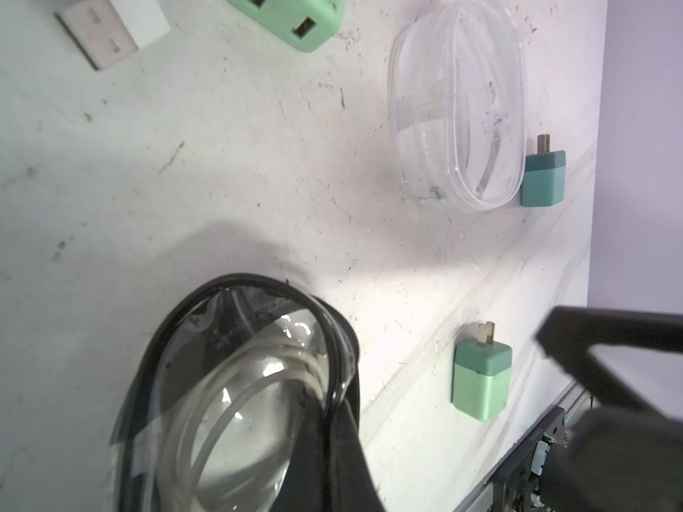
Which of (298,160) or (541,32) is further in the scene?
(541,32)

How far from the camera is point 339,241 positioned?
0.465 ft

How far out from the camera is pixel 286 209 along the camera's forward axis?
12.1 centimetres

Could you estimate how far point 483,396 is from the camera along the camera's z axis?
0.671 feet

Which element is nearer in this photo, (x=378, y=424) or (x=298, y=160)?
(x=298, y=160)

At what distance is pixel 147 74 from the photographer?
3.43 inches

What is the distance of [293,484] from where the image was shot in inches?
2.55

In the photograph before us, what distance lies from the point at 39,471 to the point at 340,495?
0.283ft

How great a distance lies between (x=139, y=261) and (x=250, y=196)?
0.043 m

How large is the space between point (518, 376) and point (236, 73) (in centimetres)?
35.8

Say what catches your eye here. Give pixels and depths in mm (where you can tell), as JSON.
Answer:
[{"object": "black-rimmed case", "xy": [238, 391]}, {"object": "teal plug", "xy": [542, 177], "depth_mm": 271}]

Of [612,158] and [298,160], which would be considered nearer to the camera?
[298,160]

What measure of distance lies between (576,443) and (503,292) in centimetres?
23.1

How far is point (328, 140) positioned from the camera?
13.3cm

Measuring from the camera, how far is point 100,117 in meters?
0.080

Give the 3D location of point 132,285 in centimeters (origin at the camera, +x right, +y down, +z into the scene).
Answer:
(-6.6, 0.9, 8.8)

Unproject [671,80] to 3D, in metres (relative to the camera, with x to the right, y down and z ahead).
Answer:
(0.514, -0.256, 0.467)

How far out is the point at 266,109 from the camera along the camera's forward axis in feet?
0.369
